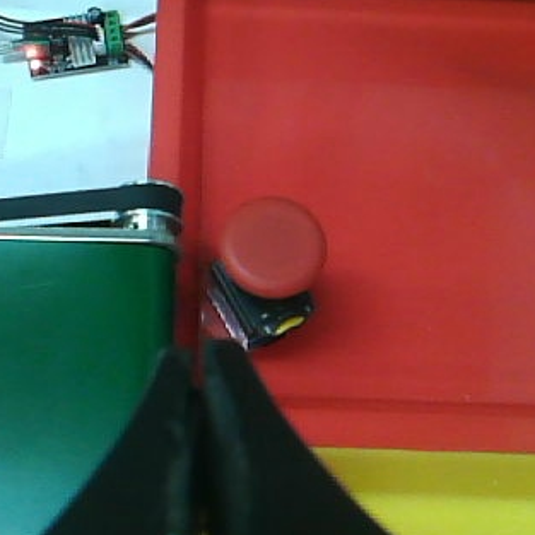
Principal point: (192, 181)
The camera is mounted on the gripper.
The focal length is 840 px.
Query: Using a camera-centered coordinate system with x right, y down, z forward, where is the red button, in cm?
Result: (2.8, 2.0, 29.3)
